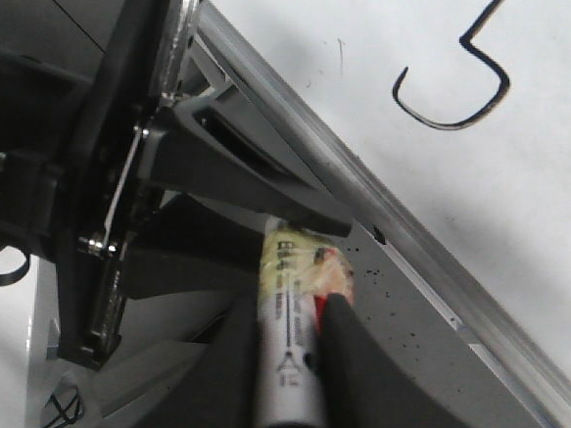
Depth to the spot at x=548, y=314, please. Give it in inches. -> Roughly 8.2 inches from the viewpoint.
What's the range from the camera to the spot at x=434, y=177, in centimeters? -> 22.8 centimeters, roughly.
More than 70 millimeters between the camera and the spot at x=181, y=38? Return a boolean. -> true
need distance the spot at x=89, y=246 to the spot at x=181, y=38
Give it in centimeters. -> About 7.1 centimeters.
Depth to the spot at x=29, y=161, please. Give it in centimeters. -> It's roughly 13.6 centimeters from the lens.
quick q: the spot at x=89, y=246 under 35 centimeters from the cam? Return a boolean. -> true
